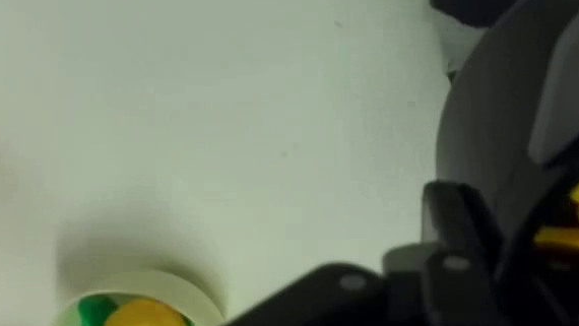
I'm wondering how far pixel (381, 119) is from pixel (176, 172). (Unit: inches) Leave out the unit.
3.6
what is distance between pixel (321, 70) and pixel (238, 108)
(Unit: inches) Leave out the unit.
1.5
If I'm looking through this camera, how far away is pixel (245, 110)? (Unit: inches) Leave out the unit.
11.4
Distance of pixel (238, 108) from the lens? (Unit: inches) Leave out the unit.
11.4
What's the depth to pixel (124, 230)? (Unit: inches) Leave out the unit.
13.3
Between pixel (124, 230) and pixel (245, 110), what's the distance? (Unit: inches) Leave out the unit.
3.5
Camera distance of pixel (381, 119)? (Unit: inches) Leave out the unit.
11.0
